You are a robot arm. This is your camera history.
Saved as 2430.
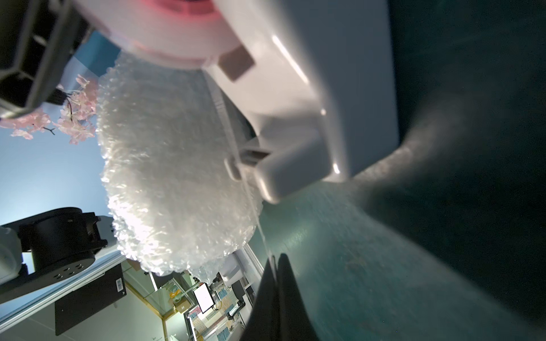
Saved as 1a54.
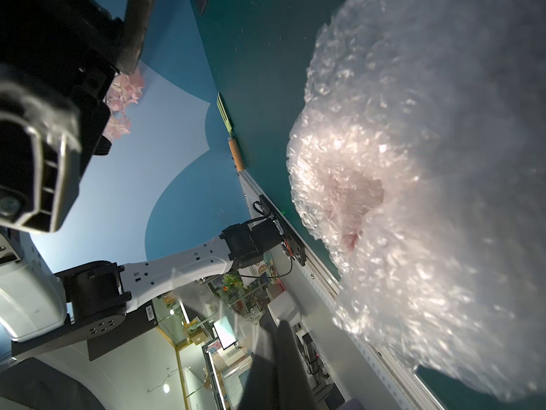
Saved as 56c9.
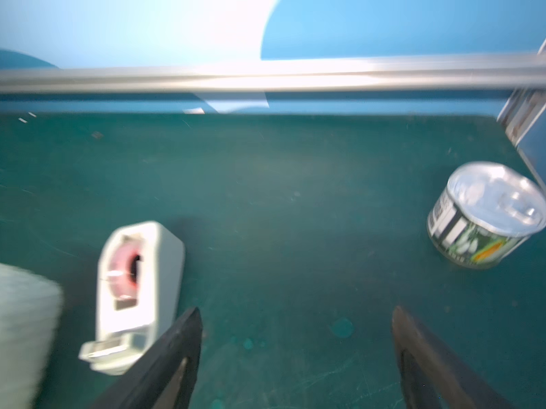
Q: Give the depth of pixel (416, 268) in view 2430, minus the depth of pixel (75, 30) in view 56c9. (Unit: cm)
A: -34.1
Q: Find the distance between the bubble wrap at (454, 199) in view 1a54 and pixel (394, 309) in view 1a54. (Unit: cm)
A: 4.1
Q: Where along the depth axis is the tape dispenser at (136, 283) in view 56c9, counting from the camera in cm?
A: 22.9
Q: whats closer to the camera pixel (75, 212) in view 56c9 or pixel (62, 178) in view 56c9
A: pixel (75, 212) in view 56c9
